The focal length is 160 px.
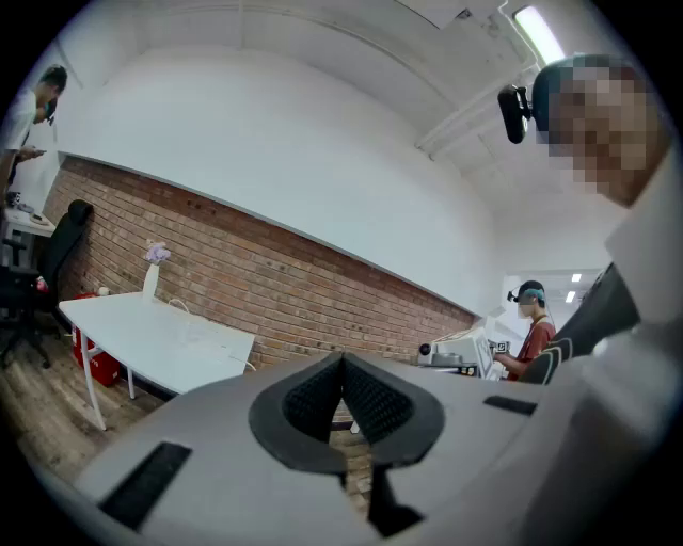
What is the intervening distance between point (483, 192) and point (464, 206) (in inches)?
28.32

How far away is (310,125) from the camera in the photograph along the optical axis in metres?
0.92

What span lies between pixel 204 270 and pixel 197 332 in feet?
1.24

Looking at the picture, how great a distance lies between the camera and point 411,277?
47.27 inches

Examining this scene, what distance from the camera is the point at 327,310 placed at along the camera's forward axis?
1088mm

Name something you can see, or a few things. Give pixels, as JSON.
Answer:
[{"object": "white table", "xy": [161, 336]}]

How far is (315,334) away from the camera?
1048 mm

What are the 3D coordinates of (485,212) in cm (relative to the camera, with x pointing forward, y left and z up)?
(190.4, -219.2, 91.7)

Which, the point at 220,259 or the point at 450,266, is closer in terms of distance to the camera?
the point at 220,259

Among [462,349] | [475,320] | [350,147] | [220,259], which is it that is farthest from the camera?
[475,320]

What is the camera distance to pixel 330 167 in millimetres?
969

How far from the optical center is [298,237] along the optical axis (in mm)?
1024

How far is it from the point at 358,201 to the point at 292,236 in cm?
49.7

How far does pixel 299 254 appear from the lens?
40.35 inches

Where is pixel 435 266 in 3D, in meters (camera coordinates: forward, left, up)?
(1.325, -0.844, 0.058)

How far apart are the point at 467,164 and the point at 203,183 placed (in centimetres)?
270.2

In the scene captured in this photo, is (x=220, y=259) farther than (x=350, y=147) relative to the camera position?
No

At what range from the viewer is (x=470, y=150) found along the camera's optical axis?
4.384 ft
